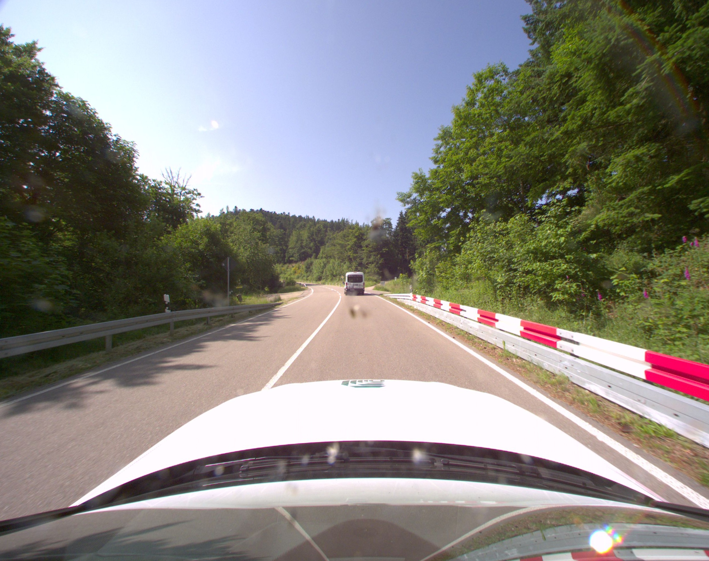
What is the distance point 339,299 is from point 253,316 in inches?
376

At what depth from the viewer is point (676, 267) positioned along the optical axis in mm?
5693

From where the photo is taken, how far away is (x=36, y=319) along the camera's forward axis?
22.1ft

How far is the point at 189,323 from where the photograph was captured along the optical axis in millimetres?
11759

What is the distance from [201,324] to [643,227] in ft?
46.9

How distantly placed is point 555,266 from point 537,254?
287 cm

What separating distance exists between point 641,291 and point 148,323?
39.7 feet

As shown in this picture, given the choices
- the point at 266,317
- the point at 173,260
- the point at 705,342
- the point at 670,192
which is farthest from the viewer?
the point at 173,260

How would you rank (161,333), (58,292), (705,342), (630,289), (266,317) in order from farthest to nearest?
(266,317)
(161,333)
(58,292)
(630,289)
(705,342)

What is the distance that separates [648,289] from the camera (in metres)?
5.75

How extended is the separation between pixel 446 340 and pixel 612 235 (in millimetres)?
6010

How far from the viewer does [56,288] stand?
21.6 feet

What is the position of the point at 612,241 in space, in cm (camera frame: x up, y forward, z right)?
(108, 770, 736)

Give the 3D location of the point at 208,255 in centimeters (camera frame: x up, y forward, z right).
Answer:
(208, 2373, -1348)

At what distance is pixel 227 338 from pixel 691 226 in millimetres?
11977

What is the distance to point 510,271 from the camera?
389 inches

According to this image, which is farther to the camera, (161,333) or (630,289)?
(161,333)

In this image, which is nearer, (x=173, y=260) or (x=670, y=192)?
(x=670, y=192)

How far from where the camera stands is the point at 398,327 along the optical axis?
8596 millimetres

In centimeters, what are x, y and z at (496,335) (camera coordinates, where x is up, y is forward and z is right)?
(-126, 592, 305)

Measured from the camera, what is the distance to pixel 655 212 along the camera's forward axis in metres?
7.15

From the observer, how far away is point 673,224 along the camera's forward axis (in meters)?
6.42

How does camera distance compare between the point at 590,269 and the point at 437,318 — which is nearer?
the point at 590,269
